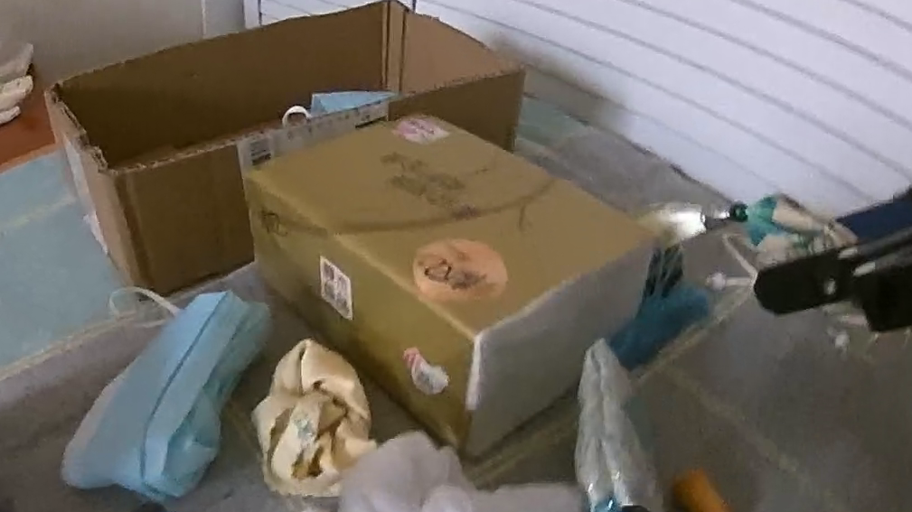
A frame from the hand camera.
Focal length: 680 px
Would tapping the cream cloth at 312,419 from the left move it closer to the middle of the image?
Yes
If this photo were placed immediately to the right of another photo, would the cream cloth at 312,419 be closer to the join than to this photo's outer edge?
Yes
